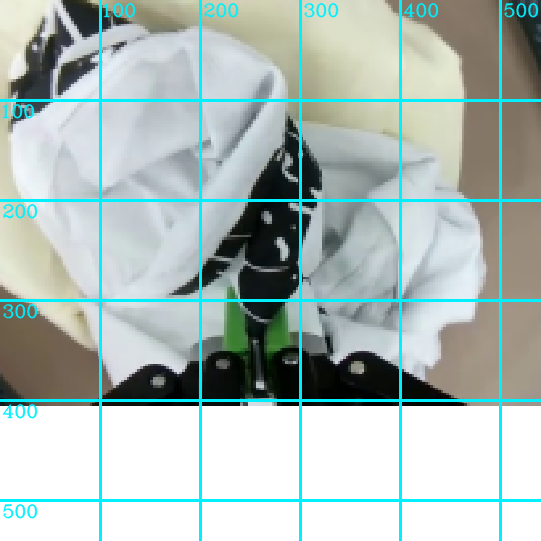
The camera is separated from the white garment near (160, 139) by 12.1 cm.
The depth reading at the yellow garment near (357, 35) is 14.2 cm.
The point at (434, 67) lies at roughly 16.1 cm from the camera.
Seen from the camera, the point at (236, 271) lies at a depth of 13.3 cm.
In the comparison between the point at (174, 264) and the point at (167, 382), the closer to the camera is the point at (167, 382).
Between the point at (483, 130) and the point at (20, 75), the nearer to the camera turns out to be the point at (20, 75).
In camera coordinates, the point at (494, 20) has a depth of 20.9 cm.
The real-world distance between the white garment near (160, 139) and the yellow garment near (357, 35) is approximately 8.0 cm.
